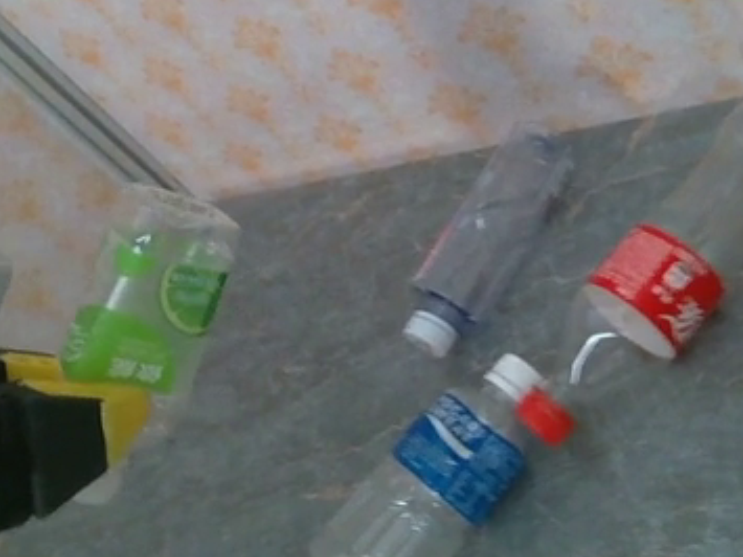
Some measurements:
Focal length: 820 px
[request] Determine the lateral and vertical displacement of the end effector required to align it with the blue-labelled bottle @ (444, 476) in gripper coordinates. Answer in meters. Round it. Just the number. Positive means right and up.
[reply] (0.04, -0.25)
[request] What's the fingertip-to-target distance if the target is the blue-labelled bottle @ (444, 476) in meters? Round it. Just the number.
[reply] 0.36
